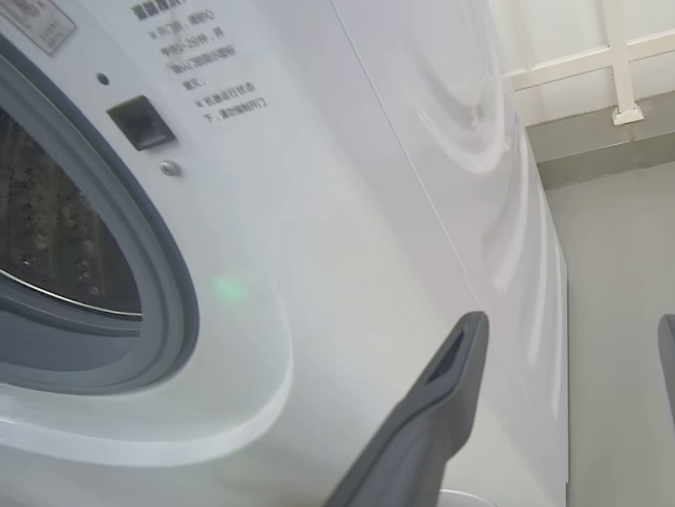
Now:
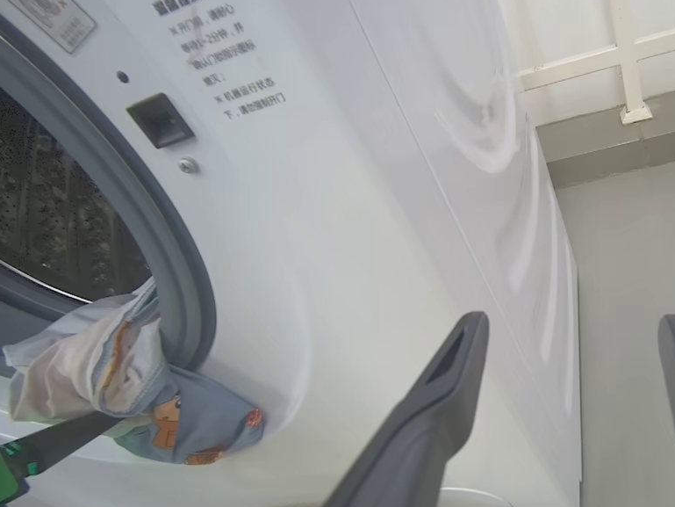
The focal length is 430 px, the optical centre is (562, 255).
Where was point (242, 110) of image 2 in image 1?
[223, 114]
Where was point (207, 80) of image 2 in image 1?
[187, 84]
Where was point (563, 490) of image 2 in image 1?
[549, 492]
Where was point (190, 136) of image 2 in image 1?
[171, 139]
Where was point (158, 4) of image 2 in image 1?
[137, 8]
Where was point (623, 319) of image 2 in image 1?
[612, 320]
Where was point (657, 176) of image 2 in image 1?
[648, 177]
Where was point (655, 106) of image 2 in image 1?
[646, 108]
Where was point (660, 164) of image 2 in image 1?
[651, 166]
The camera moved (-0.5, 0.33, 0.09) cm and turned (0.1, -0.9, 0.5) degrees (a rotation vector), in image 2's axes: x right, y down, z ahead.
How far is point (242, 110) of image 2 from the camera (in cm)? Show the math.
In image 1: (223, 114)
Lens distortion: too large to triangulate
Estimated depth ≈ 17.1 cm
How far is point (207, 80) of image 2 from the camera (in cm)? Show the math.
In image 1: (187, 84)
Lens distortion: too large to triangulate
Estimated depth ≈ 16.4 cm
